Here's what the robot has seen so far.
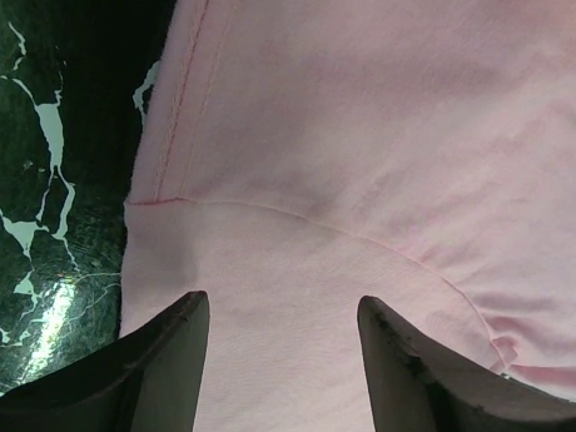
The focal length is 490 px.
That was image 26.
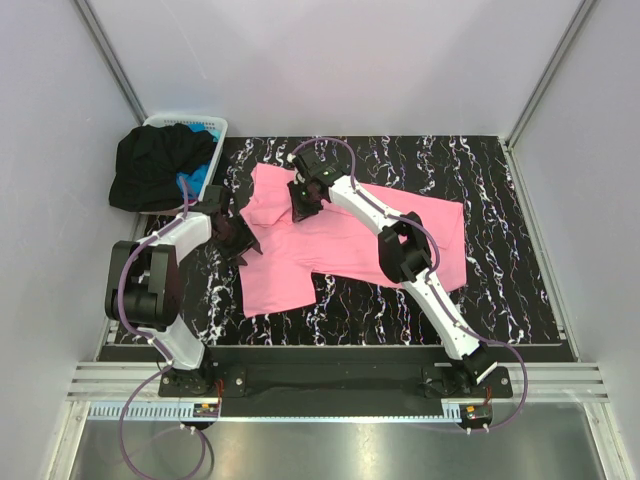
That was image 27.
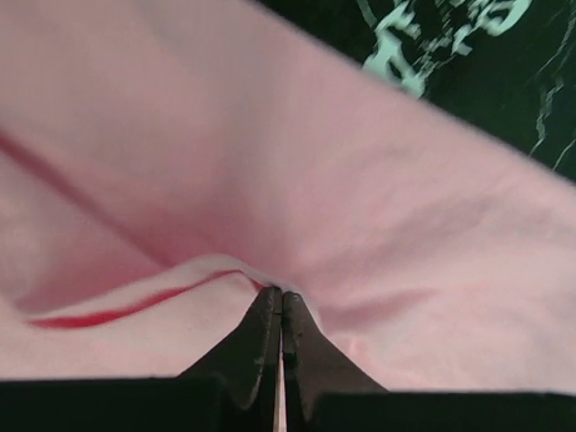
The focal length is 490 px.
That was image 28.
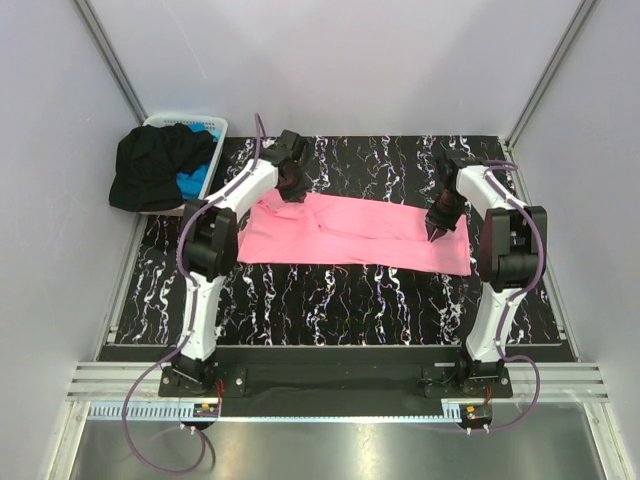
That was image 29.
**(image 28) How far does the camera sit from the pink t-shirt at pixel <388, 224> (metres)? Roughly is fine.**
0.21

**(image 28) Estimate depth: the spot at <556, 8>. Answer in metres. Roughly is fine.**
0.19

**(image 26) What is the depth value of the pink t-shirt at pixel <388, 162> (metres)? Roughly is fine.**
0.16

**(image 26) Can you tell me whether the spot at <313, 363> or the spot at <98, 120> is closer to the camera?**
spot at <98, 120>

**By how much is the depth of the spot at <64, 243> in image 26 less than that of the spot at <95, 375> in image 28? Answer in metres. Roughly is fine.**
0.05

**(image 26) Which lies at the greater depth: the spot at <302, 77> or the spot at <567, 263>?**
spot at <567, 263>

